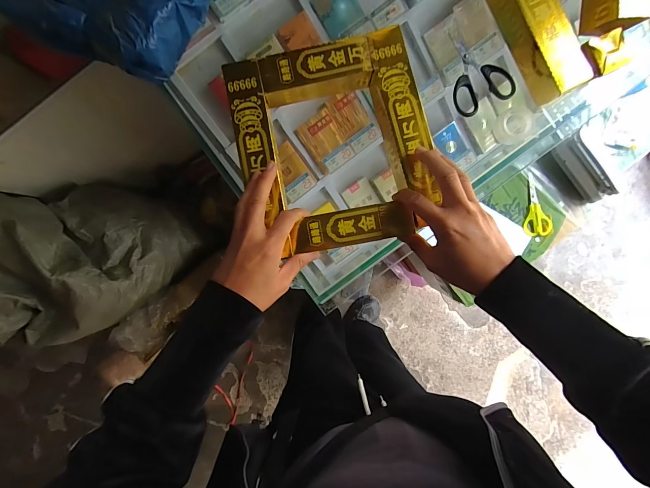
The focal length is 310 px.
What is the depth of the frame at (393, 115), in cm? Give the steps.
Edges: (312, 46), (357, 244)
Real size ≈ 24.1 cm
Size in pixels = √((357 − 312)² + (244 − 46)²) = 203 px
Depth = focal length × real size ÷ size in pixels = 310 × 24.1 ÷ 203 = 36.8 cm
